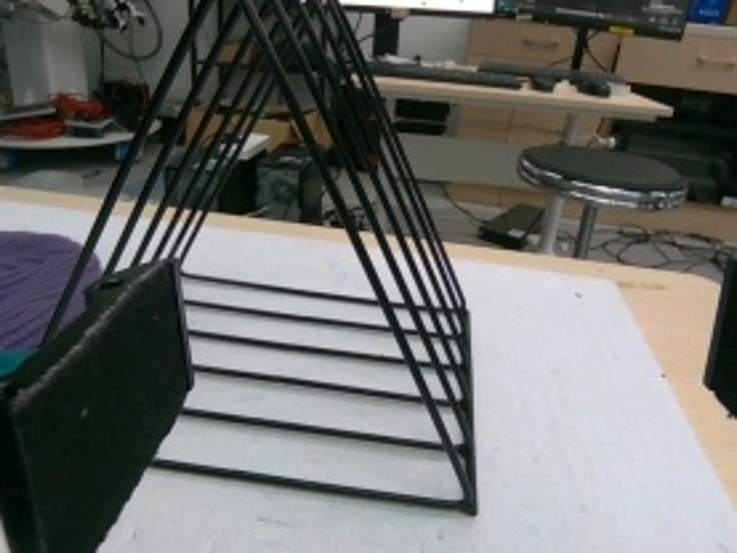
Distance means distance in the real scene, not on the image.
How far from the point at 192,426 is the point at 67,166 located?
2768mm

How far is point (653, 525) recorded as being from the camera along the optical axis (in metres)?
0.224

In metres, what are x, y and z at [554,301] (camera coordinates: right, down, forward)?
(0.127, 0.017, 0.391)

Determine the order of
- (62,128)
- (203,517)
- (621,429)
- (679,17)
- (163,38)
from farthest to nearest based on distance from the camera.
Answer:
(163,38) → (62,128) → (679,17) → (621,429) → (203,517)

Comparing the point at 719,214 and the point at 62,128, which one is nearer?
the point at 719,214

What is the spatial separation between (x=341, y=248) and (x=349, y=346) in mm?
137

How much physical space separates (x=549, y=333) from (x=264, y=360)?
171mm

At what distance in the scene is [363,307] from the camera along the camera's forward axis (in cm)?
36.7

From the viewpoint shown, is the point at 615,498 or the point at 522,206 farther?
the point at 522,206

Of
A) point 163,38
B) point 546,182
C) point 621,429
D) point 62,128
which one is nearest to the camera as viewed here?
point 621,429

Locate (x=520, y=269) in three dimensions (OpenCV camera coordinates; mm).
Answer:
(115, -5, 434)

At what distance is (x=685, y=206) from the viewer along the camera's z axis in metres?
2.371

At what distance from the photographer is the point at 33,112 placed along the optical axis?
8.546 feet

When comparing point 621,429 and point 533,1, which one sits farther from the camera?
point 533,1

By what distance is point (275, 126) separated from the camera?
8.385 ft

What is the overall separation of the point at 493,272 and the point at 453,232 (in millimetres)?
1850

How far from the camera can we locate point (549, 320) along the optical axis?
0.367m

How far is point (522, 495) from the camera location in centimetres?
23.4

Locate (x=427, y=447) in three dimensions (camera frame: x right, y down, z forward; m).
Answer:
(0.026, 0.075, 0.254)

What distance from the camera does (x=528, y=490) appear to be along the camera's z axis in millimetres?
237

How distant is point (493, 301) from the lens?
15.11 inches

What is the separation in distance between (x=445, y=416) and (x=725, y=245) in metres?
2.539

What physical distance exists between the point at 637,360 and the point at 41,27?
2.924 m
